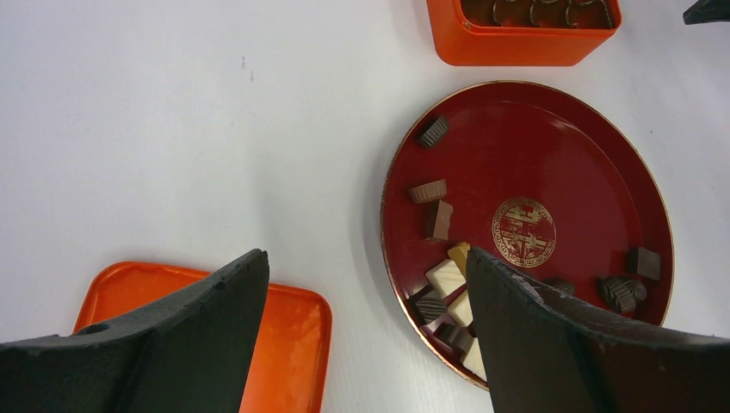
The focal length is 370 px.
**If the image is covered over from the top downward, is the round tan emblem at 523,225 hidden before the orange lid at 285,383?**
yes

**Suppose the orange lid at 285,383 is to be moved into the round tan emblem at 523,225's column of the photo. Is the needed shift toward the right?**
yes

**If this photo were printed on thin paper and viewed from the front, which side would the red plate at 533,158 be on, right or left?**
right

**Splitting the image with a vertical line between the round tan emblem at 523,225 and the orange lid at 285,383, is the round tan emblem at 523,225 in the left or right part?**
right

